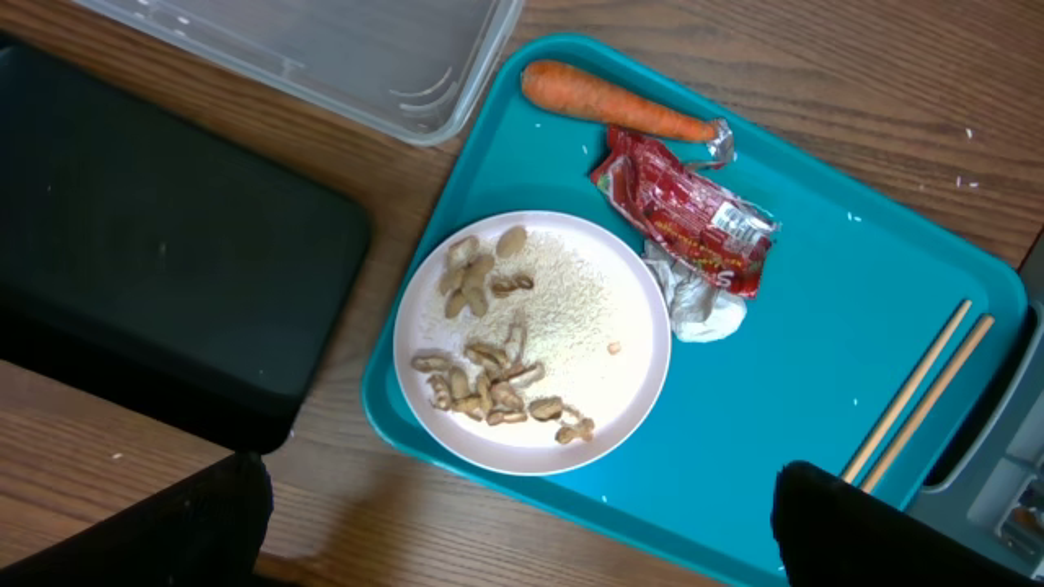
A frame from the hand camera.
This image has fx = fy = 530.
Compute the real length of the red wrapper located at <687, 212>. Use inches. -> 4.8 inches
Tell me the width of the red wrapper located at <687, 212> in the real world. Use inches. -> 2.1 inches
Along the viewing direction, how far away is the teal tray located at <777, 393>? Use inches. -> 15.5 inches
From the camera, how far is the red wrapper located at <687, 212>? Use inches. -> 13.6 inches
